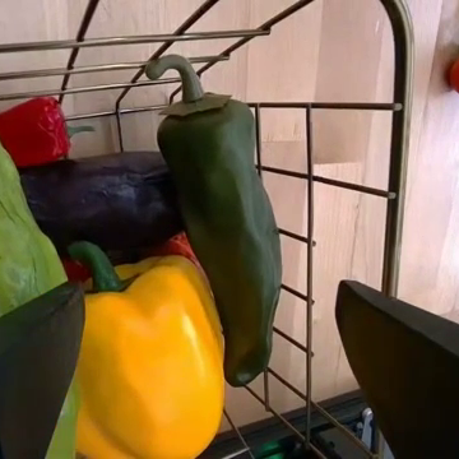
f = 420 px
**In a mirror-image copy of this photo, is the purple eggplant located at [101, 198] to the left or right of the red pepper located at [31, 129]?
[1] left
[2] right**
[1] left

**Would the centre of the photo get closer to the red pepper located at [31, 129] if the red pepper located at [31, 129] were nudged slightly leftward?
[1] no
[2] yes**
[1] no

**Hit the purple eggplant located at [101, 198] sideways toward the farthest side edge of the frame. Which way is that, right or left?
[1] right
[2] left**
[1] right

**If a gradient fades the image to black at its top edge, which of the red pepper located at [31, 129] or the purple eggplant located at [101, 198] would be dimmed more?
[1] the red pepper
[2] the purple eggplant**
[1] the red pepper

